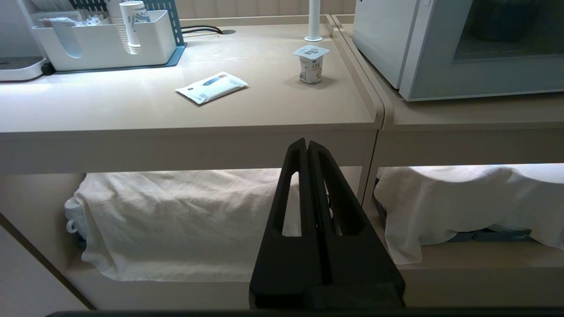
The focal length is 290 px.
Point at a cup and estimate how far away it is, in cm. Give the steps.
Pixel: (310, 53)
Opposite edges: (302, 81), (313, 45)
Apparent size = sqrt((313 - 302)**2 + (81 - 45)**2) = 38 px
Actual size ~ 7.5 cm
Depth = focal length * actual size / apparent size = 290 * 7.5 / 38 = 57.2 cm
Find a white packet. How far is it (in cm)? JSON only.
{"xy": [222, 84], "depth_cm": 61.3}
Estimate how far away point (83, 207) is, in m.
0.80
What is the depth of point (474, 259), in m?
0.83
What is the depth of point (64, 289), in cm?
84.4
